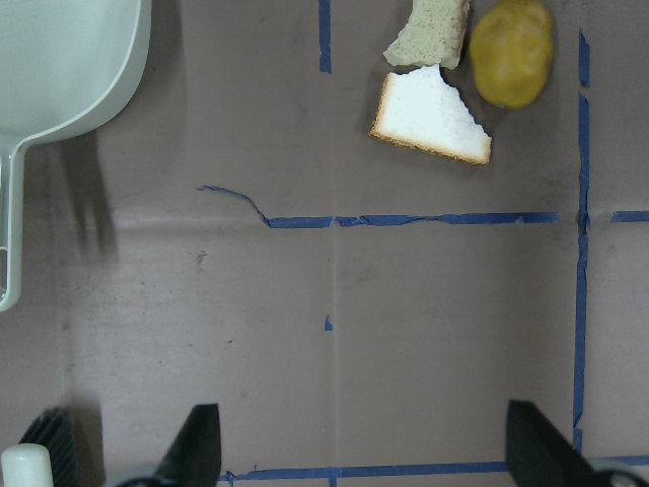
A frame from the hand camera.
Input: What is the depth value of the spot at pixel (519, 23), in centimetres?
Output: 38.1
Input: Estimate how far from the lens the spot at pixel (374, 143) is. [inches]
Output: 17.0
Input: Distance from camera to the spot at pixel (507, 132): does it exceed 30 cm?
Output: Yes.
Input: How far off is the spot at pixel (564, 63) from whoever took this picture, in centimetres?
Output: 43.0
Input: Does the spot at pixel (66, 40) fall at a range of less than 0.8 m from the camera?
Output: Yes.
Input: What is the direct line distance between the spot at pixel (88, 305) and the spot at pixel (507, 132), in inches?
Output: 16.4
